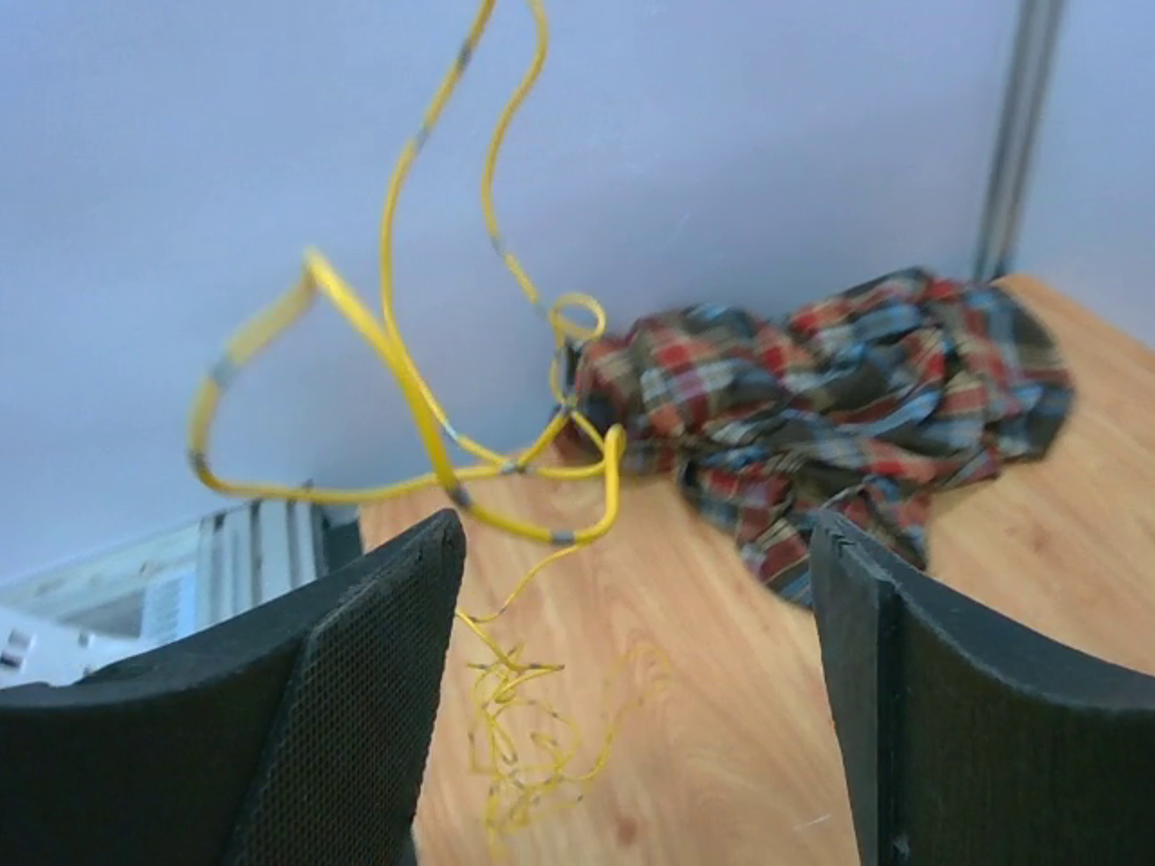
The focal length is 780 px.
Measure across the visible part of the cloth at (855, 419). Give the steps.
Real size ≈ 34.9 cm
Endpoints: (674, 478), (1057, 354)
Apparent size = √((1057 − 674)² + (478 − 354)²) = 403 px
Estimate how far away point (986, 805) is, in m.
0.067
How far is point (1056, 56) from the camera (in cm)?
69.4
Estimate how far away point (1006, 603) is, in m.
0.526
